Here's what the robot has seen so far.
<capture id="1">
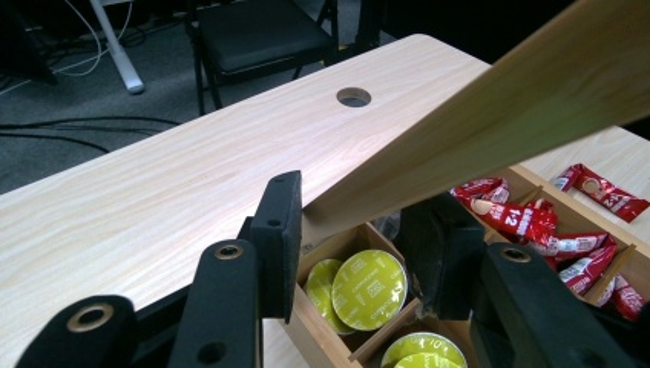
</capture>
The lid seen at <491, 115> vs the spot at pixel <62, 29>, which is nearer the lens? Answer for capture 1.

lid seen at <491, 115>

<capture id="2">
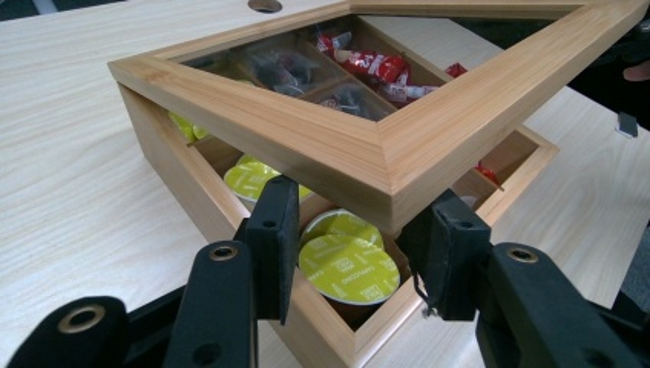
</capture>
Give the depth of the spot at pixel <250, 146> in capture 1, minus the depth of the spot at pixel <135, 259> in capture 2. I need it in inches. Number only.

6.9

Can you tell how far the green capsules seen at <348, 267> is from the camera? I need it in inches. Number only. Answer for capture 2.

6.7

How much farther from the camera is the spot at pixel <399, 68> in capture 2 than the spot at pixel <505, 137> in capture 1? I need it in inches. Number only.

8.4

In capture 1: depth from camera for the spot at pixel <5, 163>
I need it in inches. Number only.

47.1

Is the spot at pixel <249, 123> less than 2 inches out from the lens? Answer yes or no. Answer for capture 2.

no

